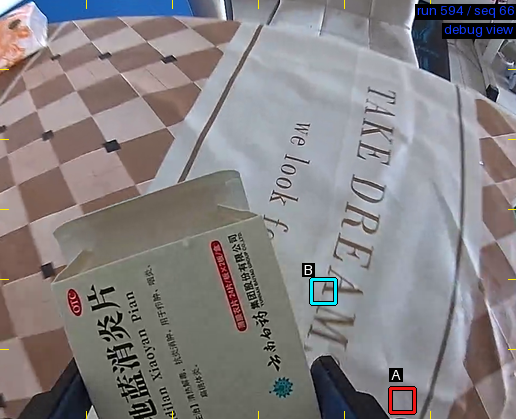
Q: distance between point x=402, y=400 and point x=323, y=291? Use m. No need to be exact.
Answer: The segment joining point x=402, y=400 and point x=323, y=291 has a length of 0.11 m.
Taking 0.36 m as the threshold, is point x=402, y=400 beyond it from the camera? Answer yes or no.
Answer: No
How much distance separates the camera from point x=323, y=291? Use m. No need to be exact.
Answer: The camera's distance to point x=323, y=291 comes out to 0.25 m.
